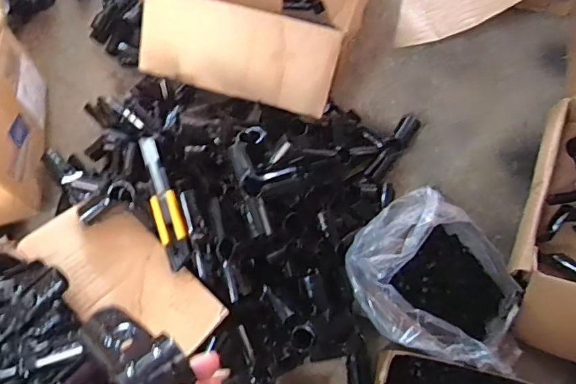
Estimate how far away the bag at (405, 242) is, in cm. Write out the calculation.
Edge pixels: (375, 216), (509, 375)
True size parallel to the image plane ≈ 28.2 cm
Apparent size = sqrt((509 - 375)^2 + (375 - 216)^2) = 208 px
Focal length ≈ 490 px
Distance = focal length * true size / apparent size = 490 * 28.2 / 208 = 66.4 cm
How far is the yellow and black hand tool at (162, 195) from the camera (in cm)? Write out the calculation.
Edge pixels: (141, 137), (184, 266)
True size parallel to the image plane ≈ 18.1 cm
Apparent size = sqrt((184 - 141)^2 + (266 - 137)^2) = 136 px
Distance = focal length * true size / apparent size = 490 * 18.1 / 136 = 65.2 cm
